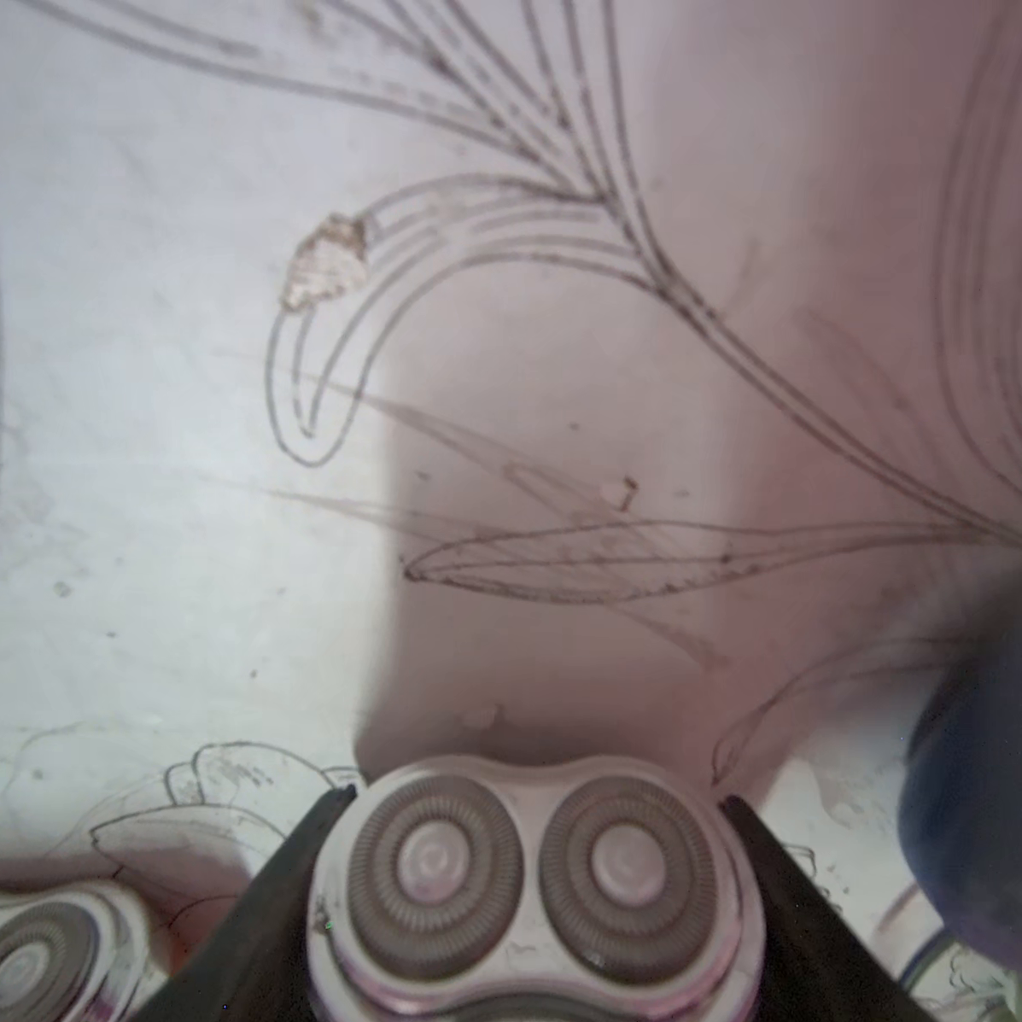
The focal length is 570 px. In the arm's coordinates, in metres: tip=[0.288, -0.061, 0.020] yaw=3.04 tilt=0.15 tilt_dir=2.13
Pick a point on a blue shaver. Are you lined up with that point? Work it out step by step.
Blue shaver: pixel (529, 878)
Going straight down, the gripper lands at: (531, 772)
Error right in the picture ≈ -0.003 m
Error up in the picture ≈ 0.027 m, after correcting for the viewing angle (in raw pixels, the point is below the landing spot)
Picture right, in the arm's axes = (cos(yaw), sin(yaw)) = (cos(3.04), sin(3.04)) = (-0.995, 0.101)
Picture up, in the arm's axes = (-sin(yaw), cos(yaw)) = (-0.101, -0.995)
Move = error right × picture right + error up × picture up = -0.003 × (-0.995, 0.101) + 0.027 × (-0.101, -0.995) = (0.000, -0.027) m
Goal = tip + move = (0.288, -0.061) + (0.000, -0.027) = (0.288, -0.088) m
Length of the move = √(0.000² + (-0.027)²) = 0.027 m
Lined up (within 0.02 m)? 0.027 ≥ 0.02, so no
